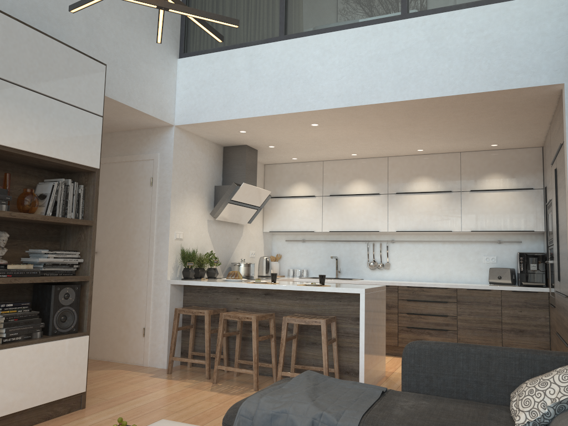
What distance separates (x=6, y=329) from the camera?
2932 millimetres

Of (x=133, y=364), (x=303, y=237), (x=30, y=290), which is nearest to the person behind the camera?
(x=30, y=290)

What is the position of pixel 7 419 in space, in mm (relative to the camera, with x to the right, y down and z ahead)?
(-1636, 1222, 2910)

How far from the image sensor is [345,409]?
2117 millimetres

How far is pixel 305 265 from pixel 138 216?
8.57 feet

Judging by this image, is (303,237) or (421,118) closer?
(421,118)

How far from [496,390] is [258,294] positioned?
102 inches

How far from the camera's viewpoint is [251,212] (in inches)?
239

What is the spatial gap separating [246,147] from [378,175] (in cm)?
172

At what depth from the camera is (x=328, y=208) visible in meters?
6.43

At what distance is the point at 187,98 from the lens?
4.95m

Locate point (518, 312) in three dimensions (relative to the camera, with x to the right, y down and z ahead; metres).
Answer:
(2.47, 1.04, 5.18)

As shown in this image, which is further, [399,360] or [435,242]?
[435,242]

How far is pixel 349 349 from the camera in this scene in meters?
4.26

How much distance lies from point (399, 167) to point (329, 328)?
8.49 ft

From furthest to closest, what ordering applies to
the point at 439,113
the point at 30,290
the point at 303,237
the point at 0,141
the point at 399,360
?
the point at 303,237 → the point at 399,360 → the point at 439,113 → the point at 30,290 → the point at 0,141

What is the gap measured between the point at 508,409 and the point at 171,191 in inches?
142

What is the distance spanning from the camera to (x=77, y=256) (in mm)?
3506

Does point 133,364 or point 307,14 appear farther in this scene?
point 133,364

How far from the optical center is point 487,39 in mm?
3836

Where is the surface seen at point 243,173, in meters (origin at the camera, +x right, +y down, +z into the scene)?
(-0.47, -0.45, 5.71)

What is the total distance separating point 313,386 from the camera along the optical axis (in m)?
2.36

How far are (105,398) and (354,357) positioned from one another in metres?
2.02
